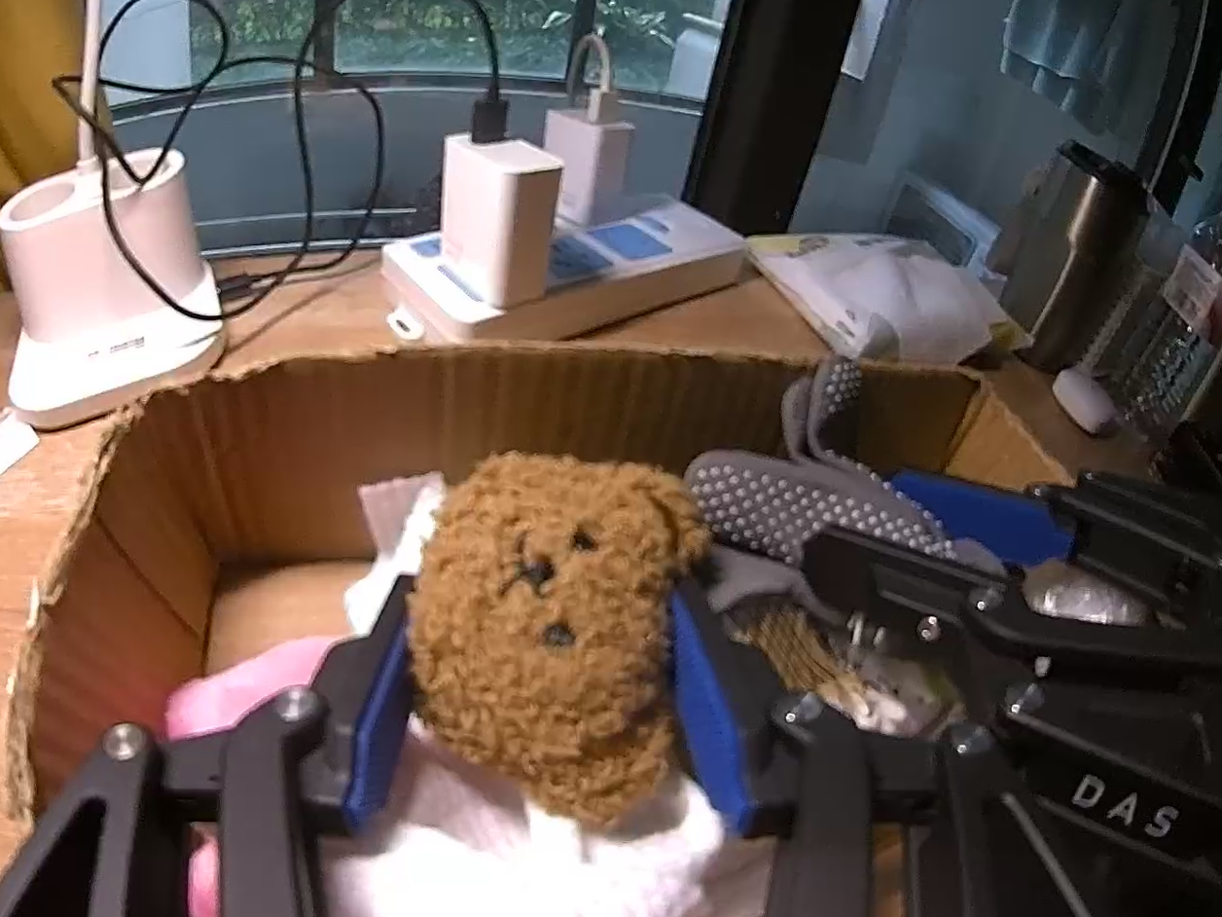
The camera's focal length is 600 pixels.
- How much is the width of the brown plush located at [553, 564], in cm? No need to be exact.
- 5 centimetres
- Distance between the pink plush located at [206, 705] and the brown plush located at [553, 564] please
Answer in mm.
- 78 millimetres
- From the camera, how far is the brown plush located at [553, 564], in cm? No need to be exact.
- 10 centimetres
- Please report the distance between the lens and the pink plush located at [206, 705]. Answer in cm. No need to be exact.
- 10 centimetres
